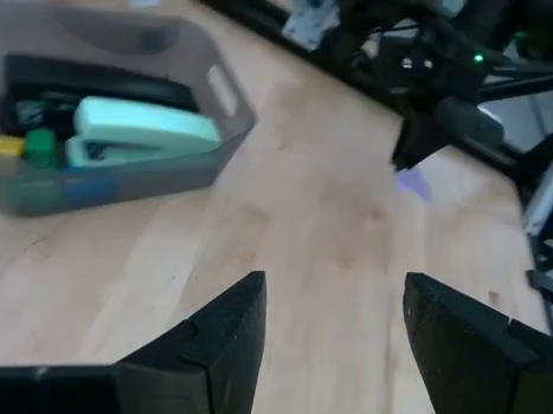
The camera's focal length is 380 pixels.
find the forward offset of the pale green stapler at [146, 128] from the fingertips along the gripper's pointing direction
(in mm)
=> About 204 mm.
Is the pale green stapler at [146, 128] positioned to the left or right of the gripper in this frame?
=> That's left.
